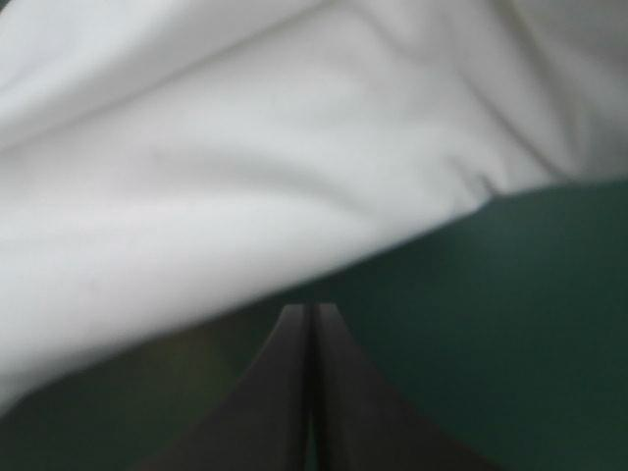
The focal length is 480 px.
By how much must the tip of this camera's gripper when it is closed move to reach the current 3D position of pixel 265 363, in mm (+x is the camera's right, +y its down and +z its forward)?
(-10, -4, -32)

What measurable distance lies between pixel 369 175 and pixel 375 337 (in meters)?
0.06

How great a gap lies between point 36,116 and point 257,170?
8.5cm

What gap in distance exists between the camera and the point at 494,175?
17.7cm

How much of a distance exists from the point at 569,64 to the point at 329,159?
0.09m

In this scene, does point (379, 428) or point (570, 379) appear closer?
point (379, 428)

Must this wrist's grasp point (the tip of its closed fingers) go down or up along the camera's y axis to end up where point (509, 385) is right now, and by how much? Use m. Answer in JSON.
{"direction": "down", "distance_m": 0.035}

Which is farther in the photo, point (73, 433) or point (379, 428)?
point (73, 433)

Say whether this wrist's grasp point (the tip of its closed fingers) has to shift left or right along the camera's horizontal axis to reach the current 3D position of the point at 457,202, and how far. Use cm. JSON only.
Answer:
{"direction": "right", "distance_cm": 5.2}

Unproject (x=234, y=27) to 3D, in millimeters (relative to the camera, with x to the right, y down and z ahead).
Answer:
(-27, -66, 174)

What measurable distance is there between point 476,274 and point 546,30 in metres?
0.09

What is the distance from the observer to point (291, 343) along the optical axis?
0.09 metres

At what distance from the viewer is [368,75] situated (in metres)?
0.17

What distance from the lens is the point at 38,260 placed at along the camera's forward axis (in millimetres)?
191

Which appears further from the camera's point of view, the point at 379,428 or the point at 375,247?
the point at 375,247

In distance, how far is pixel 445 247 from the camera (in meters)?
0.18

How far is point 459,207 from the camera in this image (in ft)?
0.58

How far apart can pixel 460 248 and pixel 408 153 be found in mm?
40

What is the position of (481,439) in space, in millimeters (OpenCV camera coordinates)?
(66, 88, 190)

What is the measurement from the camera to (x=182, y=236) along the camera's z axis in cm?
18.4

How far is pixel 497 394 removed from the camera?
18.7 cm

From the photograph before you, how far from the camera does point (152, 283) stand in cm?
18.7

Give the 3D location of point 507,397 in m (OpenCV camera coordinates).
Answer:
(0.075, 0.071, 0.187)

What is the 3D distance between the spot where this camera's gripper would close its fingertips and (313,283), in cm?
6.7

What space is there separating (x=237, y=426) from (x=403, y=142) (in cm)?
12.9
